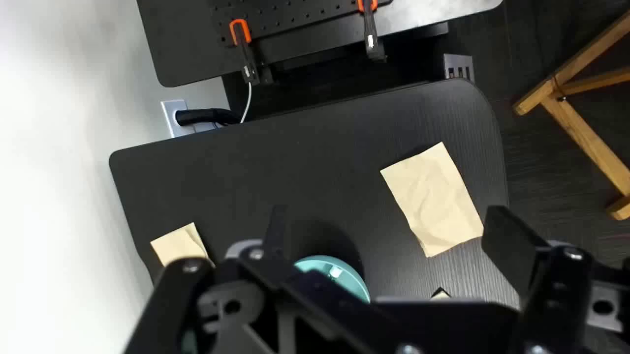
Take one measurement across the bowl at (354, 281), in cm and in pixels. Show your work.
True size ≈ 11.9 cm
Opposite edges: (304, 257), (367, 287)
Apparent size = sqrt((367 - 304)^2 + (287 - 257)^2) = 70 px
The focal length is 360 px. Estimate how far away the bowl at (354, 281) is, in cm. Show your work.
Depth = focal length * true size / apparent size = 360 * 11.9 / 70 = 61.2 cm
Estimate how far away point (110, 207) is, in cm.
76.9
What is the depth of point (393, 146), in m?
0.59
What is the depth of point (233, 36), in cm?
63.1
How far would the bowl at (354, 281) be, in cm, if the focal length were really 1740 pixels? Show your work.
Depth = focal length * true size / apparent size = 1740 * 11.9 / 70 = 295.8 cm
